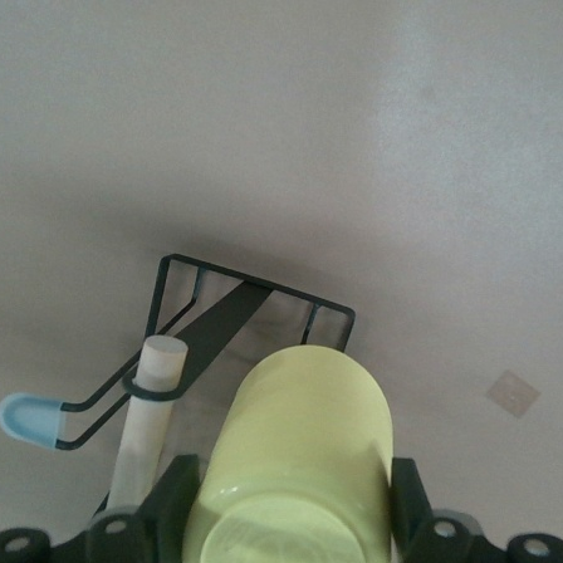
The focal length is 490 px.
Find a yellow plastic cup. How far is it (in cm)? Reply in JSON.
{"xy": [289, 527], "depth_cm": 11.8}
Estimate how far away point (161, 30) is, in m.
0.291
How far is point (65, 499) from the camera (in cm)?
37.2
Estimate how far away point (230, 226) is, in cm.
31.5
